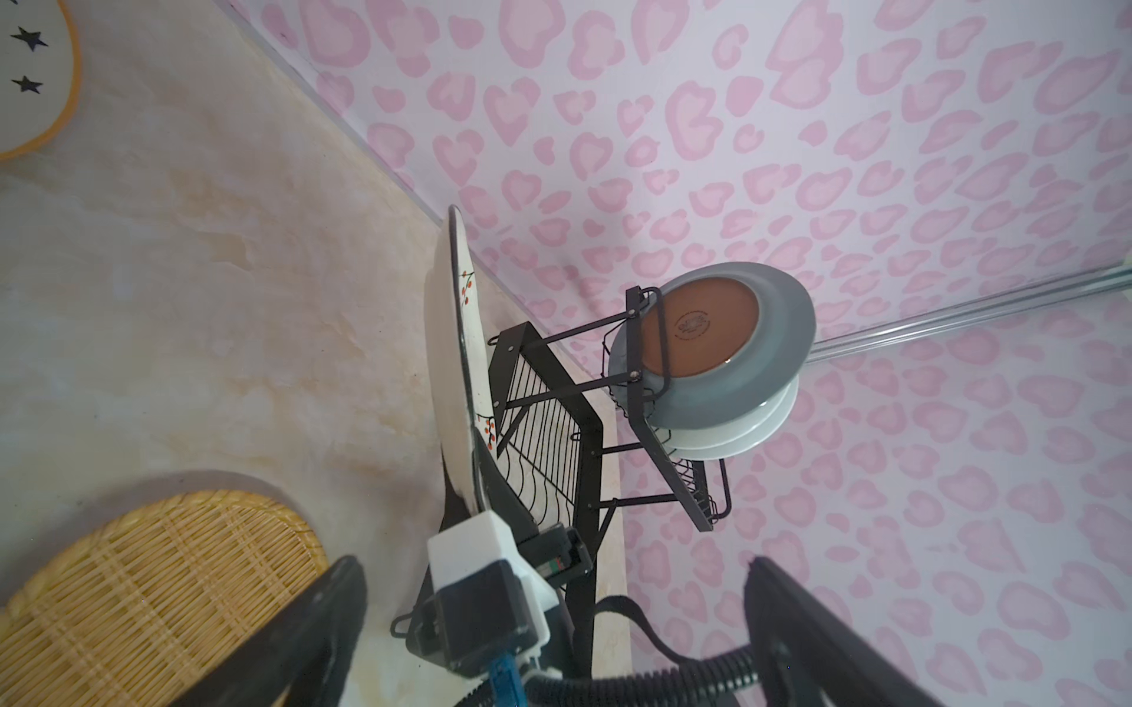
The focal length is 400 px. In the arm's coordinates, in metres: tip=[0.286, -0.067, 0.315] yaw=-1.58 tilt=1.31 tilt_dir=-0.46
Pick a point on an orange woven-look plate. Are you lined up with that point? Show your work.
Orange woven-look plate: pixel (155, 595)
Spot straight below the gripper: (96, 614)
Offset right in the picture ≈ 0.024 m
Offset up in the picture ≈ 0.010 m
Picture right, in the arm's axes = (cos(yaw), sin(yaw)) = (cos(-1.58), sin(-1.58)) = (-0.009, -1.000)
Picture up, in the arm's axes = (-sin(yaw), cos(yaw)) = (1.000, -0.009)
Move = offset right × picture right + offset up × picture up = 0.024 × (-0.009, -1.000) + 0.010 × (1.000, -0.009) = (0.010, -0.024) m
Goal = tip + move = (0.286, -0.067) + (0.010, -0.024) = (0.296, -0.091) m
Distance to move = √(0.010² + (-0.024)²) = 0.026 m
Lined up (within 0.02 m)? 0.026 ≥ 0.02, so no
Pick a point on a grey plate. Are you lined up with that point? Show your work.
Grey plate: pixel (717, 396)
Spot straight below the gripper: (96, 614)
Offset right in the picture ≈ 0.275 m
Offset up in the picture ≈ 0.164 m
Picture right, in the arm's axes = (cos(yaw), sin(yaw)) = (cos(-1.58), sin(-1.58)) = (-0.009, -1.000)
Picture up, in the arm's axes = (-sin(yaw), cos(yaw)) = (1.000, -0.009)
Move = offset right × picture right + offset up × picture up = 0.275 × (-0.009, -1.000) + 0.164 × (1.000, -0.009) = (0.162, -0.276) m
Goal = tip + move = (0.286, -0.067) + (0.162, -0.276) = (0.448, -0.343) m
Distance to move = √(0.162² + (-0.276)²) = 0.320 m
Lined up (within 0.02 m)? 0.320 ≥ 0.02, so no
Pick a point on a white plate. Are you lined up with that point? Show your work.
White plate: pixel (760, 433)
Spot straight below the gripper: (96, 614)
Offset right in the picture ≈ 0.349 m
Offset up in the picture ≈ 0.149 m
Picture right, in the arm's axes = (cos(yaw), sin(yaw)) = (cos(-1.58), sin(-1.58)) = (-0.009, -1.000)
Picture up, in the arm's axes = (-sin(yaw), cos(yaw)) = (1.000, -0.009)
Move = offset right × picture right + offset up × picture up = 0.349 × (-0.009, -1.000) + 0.149 × (1.000, -0.009) = (0.146, -0.350) m
Goal = tip + move = (0.286, -0.067) + (0.146, -0.350) = (0.432, -0.417) m
Distance to move = √(0.146² + (-0.350)²) = 0.379 m
Lined up (within 0.02 m)? 0.379 ≥ 0.02, so no
